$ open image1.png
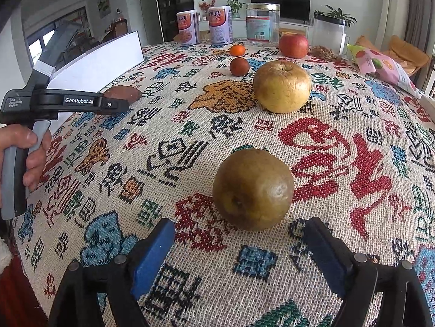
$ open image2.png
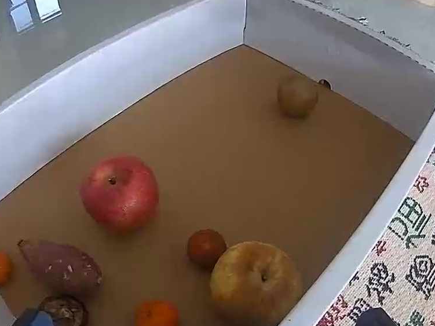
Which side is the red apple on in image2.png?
left
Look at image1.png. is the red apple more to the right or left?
right
